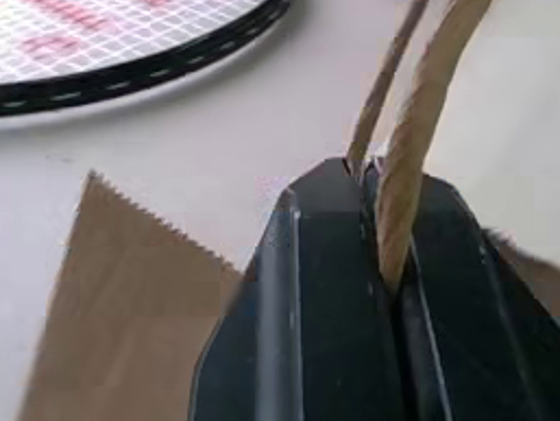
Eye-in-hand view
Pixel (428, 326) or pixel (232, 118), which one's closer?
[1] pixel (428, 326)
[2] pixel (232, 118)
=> 1
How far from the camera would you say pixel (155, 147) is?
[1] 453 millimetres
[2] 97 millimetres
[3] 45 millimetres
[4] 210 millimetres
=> 1
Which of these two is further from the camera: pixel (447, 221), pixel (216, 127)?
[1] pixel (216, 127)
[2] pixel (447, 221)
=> 1
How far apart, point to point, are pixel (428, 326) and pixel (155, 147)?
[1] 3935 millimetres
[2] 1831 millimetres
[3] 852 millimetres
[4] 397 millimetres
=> 4
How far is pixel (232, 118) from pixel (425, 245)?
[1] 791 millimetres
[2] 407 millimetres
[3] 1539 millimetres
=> 2
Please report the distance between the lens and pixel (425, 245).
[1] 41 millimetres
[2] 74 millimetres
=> 2
